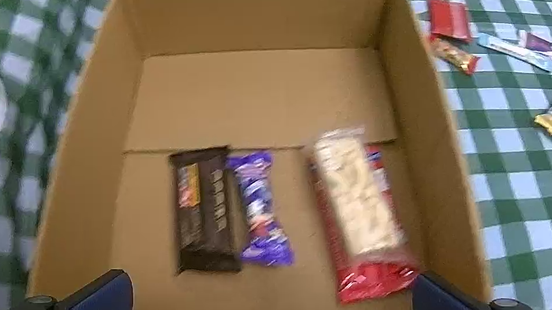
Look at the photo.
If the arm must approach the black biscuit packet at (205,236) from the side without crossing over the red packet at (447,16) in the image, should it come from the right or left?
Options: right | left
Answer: left
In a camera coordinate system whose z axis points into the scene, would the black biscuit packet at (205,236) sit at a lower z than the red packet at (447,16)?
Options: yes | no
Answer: yes
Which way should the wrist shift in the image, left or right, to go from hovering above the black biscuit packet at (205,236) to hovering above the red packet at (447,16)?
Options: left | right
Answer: right
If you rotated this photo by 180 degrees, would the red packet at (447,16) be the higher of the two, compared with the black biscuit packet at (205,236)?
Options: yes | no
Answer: no
